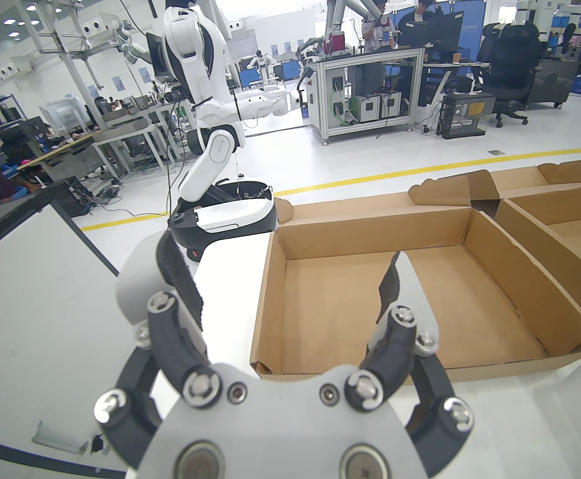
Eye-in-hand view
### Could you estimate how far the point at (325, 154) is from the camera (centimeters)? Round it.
It's roughly 263 cm from the lens.

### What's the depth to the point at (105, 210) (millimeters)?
Approximately 2617 mm.

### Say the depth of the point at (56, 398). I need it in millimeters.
The point at (56, 398) sits about 324 mm away.

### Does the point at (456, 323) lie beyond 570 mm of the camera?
no

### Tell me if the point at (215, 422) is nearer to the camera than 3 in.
yes

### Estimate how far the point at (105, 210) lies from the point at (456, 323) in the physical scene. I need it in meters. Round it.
3.43 m or so.

